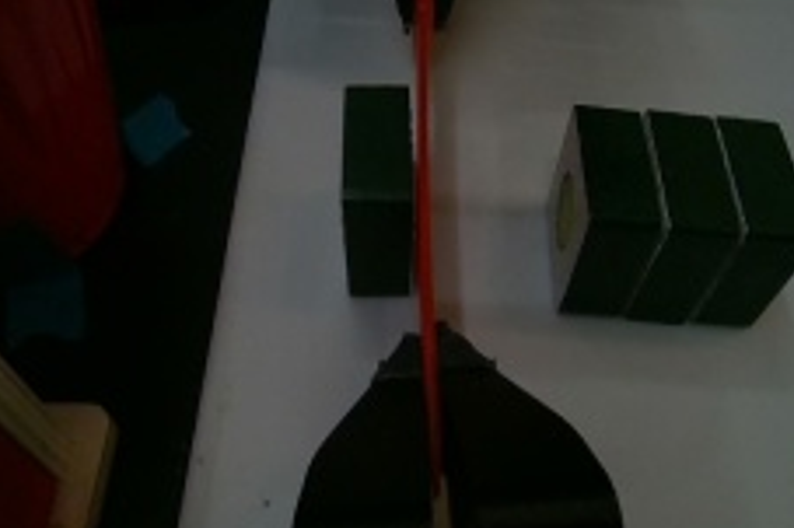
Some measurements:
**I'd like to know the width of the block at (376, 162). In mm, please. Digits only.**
19

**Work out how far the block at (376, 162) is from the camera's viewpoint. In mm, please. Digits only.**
157

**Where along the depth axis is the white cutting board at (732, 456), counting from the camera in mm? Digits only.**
167

